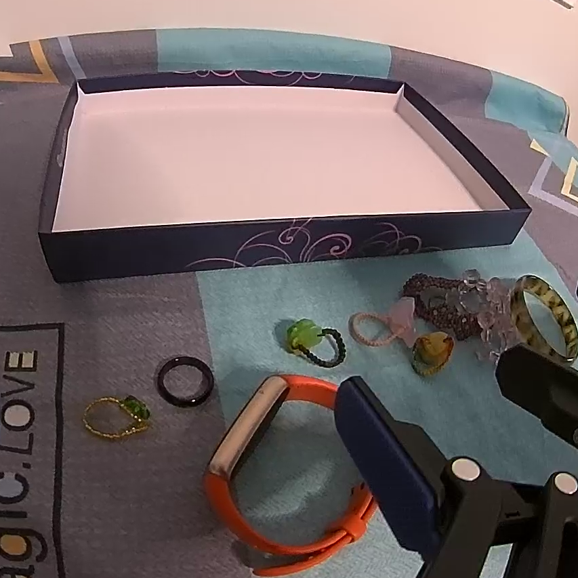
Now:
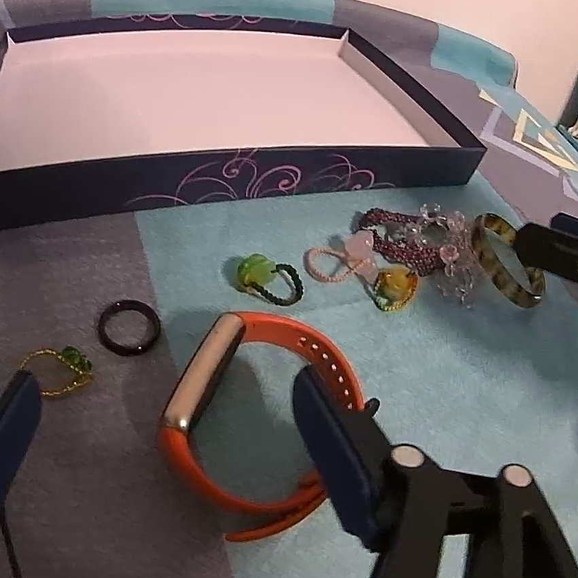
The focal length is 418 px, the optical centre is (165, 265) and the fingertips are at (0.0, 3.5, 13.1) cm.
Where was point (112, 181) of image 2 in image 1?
[177, 245]
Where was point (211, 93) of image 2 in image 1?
[271, 154]
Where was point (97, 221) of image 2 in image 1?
[161, 280]
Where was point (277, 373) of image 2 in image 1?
[316, 429]
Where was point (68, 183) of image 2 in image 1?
[136, 244]
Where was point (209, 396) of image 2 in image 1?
[252, 447]
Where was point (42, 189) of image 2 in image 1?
[112, 248]
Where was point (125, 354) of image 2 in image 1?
[180, 405]
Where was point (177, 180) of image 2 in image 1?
[237, 246]
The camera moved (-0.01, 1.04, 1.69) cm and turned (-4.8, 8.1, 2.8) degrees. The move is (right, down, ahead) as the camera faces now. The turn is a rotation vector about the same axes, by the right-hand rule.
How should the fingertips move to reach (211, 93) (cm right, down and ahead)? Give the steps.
Match in image 1: (271, 154)
Lens distortion: too large to triangulate
Estimated depth ≈ 25.6 cm
Right of the camera ≈ 3.0 cm
Down from the camera ≈ -11.3 cm
From the fingertips = (right, down, depth) − fingertips = (3.0, -11.3, 25.6) − (0.0, 3.5, 13.1) = (3.0, -14.8, 12.5) cm
Between the fingers? no
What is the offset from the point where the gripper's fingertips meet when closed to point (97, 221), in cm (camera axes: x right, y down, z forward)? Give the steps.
Match in image 1: (161, 280)
Lens distortion: small
Corrected for the turn = (161, 280) rotated by (4.8, -8.1, -2.8) degrees = (101, 247)
Disparity in y = 247 − 221 = 26 px
Pixels from centre = 247 − 265 = -18 px
Depth = (focal length × move down − pixels from centre × move ahead) ÷ disparity = (418 × 1.04 − (-18) × 1.69) ÷ 26 = (434.72 − (-30.42)) ÷ 26 = 465.14 ÷ 26 = 17.9 cm
Right of the camera = (x − centre x) × depth ÷ focal length = (97 − 165) × 17.9 ÷ 418 = -2.9 cm
Down from the camera = (y − centre y) × depth ÷ focal length = (221 − 265) × 17.9 ÷ 418 = -1.9 cm
From the fingertips = (right, down, depth) − fingertips = (-2.9, -1.9, 17.9) − (0.0, 3.5, 13.1) = (-2.9, -5.4, 4.8) cm
Between the fingers? no
